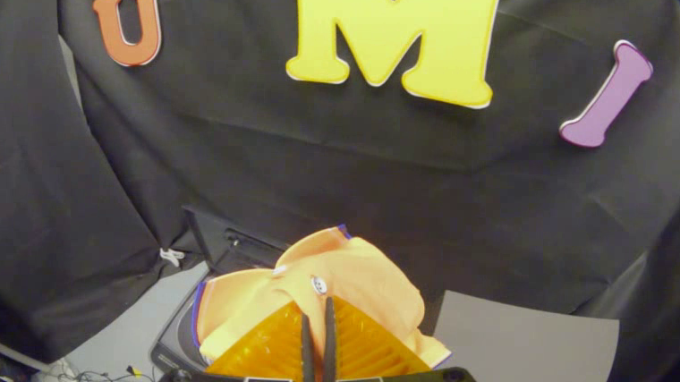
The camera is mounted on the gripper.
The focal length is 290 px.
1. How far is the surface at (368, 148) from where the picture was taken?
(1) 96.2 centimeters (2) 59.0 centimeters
(2)
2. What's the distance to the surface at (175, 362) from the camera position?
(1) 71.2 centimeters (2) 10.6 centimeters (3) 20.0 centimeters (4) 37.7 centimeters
(4)
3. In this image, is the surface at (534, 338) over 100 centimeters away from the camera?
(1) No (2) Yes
(1)
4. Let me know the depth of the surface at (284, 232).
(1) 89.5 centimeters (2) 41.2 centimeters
(1)
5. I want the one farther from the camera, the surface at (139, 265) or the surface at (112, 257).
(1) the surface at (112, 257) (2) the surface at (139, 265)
(2)
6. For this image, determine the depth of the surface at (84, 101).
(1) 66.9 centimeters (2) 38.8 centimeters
(1)
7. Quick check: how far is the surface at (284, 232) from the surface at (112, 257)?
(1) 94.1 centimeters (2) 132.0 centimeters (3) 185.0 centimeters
(1)
